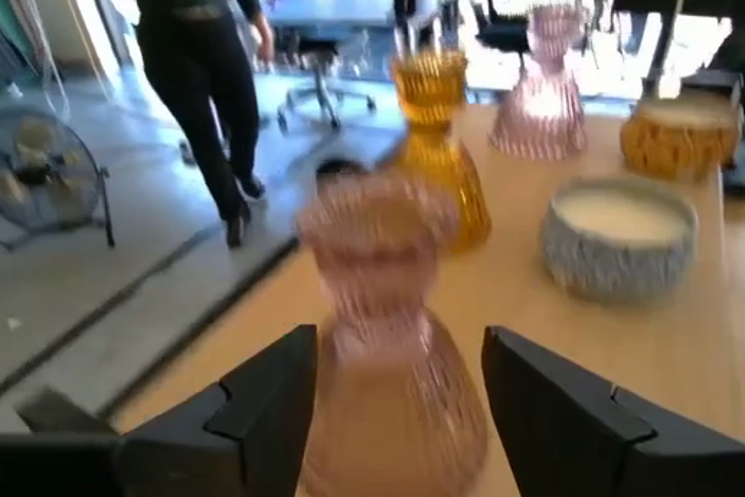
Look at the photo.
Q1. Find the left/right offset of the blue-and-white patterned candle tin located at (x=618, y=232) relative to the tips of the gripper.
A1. Right 105 mm.

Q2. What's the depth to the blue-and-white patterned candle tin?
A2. Approx. 204 mm.

